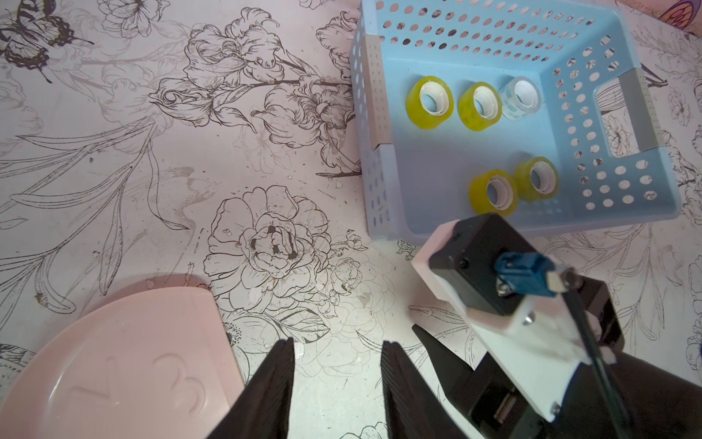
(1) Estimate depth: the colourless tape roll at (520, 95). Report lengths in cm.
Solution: 30.8 centimetres.
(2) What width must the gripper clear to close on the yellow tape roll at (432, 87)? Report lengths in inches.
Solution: 2.0 inches.
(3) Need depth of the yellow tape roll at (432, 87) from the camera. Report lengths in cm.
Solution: 26.5 centimetres.
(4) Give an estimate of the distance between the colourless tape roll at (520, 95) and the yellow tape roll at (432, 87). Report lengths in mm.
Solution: 134 millimetres.
